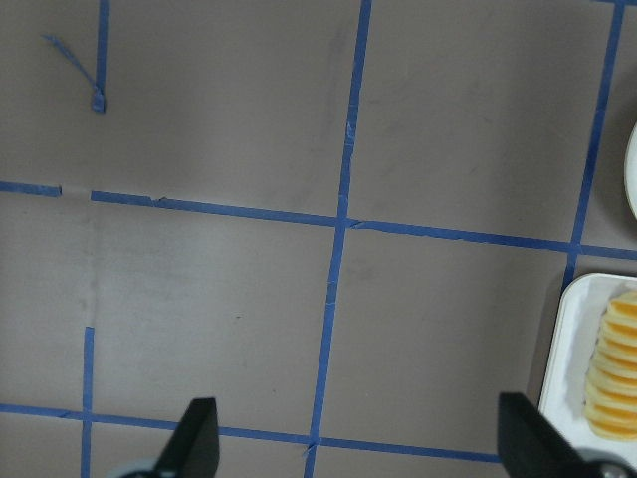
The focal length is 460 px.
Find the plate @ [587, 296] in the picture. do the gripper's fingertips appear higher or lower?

lower

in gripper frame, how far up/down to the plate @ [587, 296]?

down by 1.2 inches

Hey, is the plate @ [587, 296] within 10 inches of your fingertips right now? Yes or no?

no

